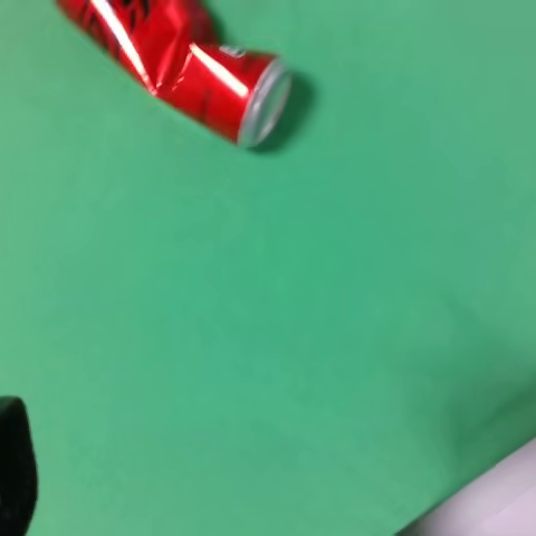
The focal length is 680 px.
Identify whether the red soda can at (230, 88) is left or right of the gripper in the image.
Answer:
left
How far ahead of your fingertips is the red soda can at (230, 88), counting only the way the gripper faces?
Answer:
0.287 meters
